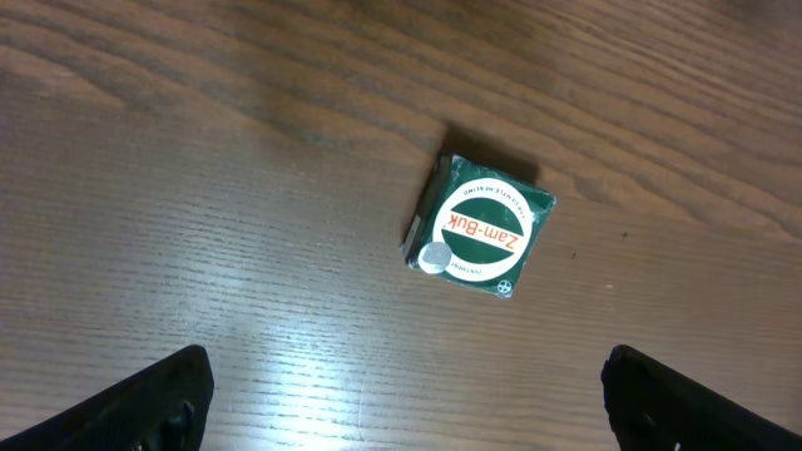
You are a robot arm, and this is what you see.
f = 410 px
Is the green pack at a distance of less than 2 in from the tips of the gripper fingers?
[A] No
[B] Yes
A

